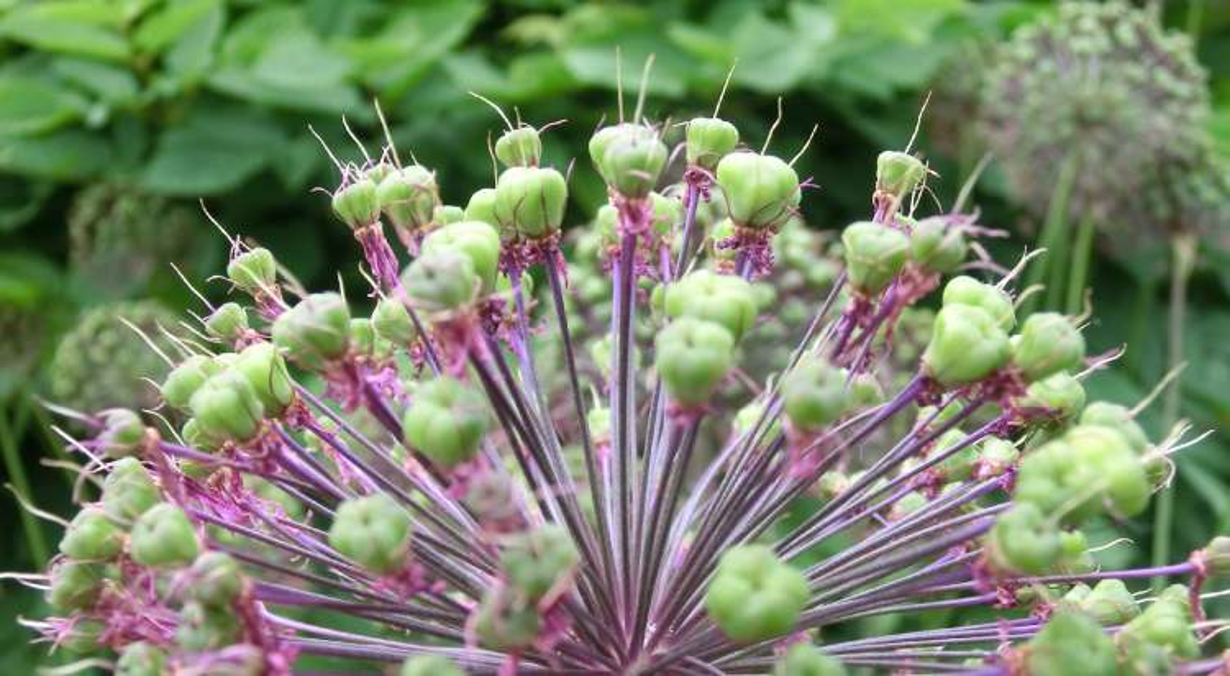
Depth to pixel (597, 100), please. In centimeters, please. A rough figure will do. About 66cm.
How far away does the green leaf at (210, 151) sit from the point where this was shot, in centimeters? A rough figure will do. About 64cm.
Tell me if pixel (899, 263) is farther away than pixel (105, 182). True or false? False.
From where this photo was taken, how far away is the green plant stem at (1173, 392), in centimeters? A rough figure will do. About 61cm.
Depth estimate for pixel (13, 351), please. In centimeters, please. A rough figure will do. About 63cm.
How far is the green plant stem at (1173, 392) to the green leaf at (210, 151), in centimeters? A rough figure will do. About 32cm.
